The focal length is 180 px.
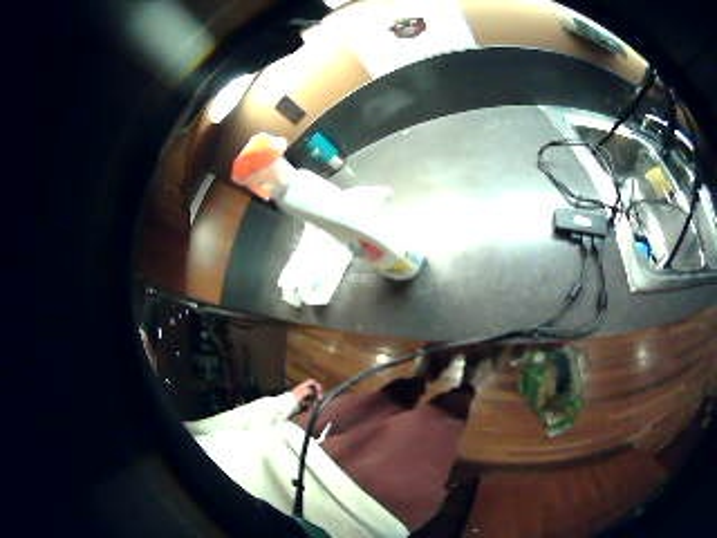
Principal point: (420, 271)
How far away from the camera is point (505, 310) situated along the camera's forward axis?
223 mm

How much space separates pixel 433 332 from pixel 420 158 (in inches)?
15.52

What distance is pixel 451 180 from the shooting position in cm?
33.3

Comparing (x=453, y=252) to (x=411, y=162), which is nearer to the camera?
(x=453, y=252)

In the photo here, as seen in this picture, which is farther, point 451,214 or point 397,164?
point 397,164

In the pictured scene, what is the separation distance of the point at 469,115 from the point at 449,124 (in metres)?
0.074

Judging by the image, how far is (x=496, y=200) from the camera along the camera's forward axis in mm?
283

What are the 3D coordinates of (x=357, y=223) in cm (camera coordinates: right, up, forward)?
(-6.6, 5.1, 18.3)

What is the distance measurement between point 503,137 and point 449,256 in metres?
0.327

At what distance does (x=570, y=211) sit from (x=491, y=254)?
0.144m

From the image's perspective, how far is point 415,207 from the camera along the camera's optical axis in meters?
0.340

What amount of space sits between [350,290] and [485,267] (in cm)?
24.5

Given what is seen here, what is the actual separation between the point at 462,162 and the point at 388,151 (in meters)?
0.269

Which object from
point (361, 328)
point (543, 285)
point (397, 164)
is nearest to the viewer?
point (543, 285)

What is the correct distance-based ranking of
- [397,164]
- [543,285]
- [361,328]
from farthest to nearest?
[397,164]
[361,328]
[543,285]

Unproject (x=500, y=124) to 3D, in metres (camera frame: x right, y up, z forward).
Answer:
(0.207, 0.378, 0.342)

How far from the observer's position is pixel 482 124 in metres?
0.364

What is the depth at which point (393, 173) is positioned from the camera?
16.24 inches

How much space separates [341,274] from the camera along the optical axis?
14.16 inches

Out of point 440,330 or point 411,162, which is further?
point 411,162

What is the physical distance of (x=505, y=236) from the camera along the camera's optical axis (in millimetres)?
258

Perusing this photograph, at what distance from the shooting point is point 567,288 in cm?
19.8

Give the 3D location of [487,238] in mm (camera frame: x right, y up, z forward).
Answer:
(102, 50, 267)
